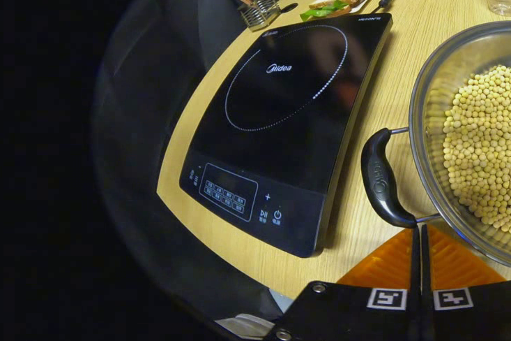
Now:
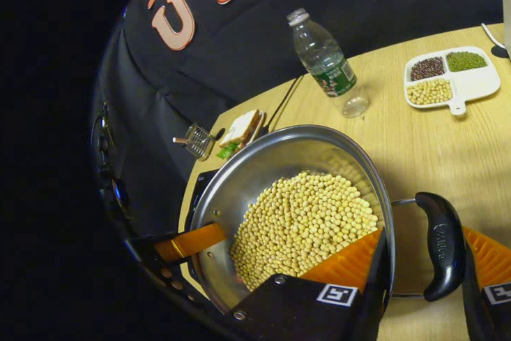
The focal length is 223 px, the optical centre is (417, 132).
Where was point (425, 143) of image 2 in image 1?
out of view
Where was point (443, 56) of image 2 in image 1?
out of view
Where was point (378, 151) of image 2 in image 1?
out of view
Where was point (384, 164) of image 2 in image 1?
out of view
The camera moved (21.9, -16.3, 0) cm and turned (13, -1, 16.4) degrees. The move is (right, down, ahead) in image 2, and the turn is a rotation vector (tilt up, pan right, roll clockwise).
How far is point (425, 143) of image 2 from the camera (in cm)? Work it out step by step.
Match in image 1: out of view, so can't triangulate
Estimated depth ~ 30.4 cm
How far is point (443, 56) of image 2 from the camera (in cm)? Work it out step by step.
Match in image 1: out of view, so can't triangulate
Estimated depth ~ 40.5 cm
